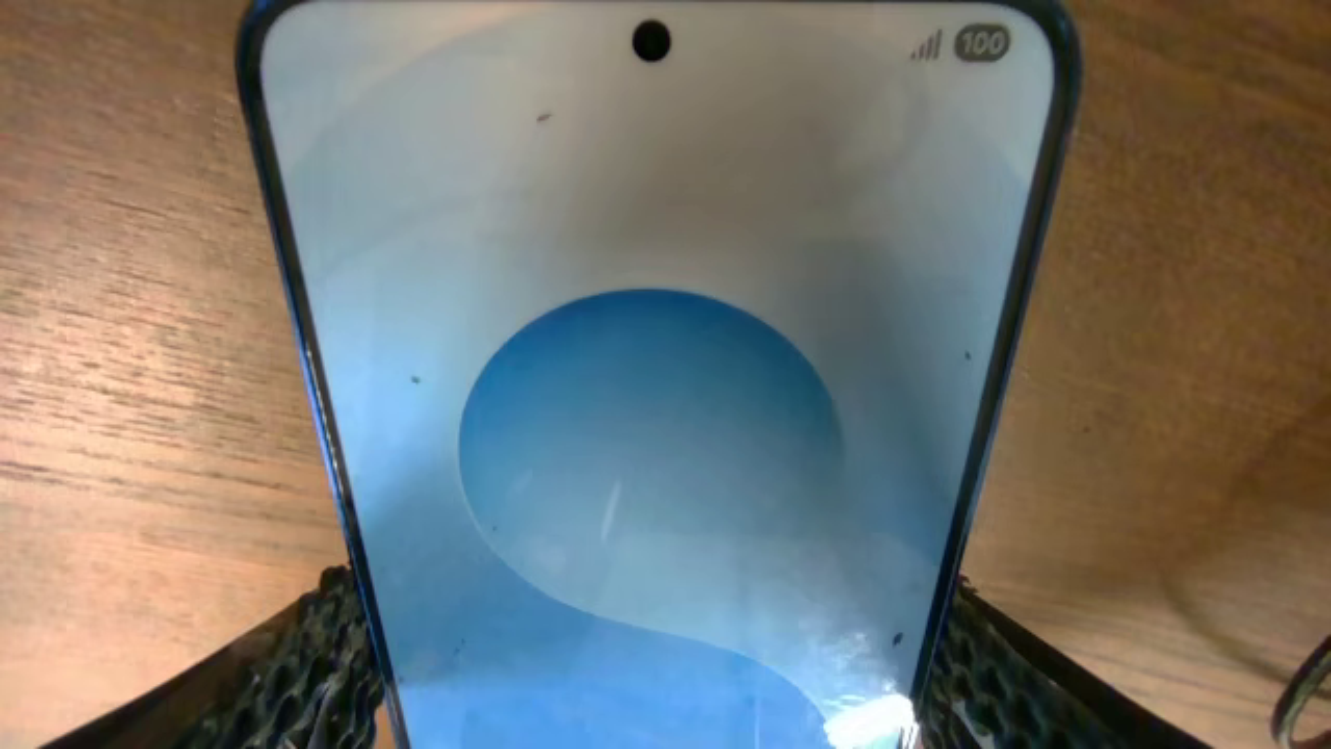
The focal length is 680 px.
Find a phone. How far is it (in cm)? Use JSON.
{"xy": [658, 219], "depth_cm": 6.5}
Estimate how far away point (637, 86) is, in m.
0.060
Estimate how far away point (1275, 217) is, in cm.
14.7
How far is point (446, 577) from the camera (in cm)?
8.3
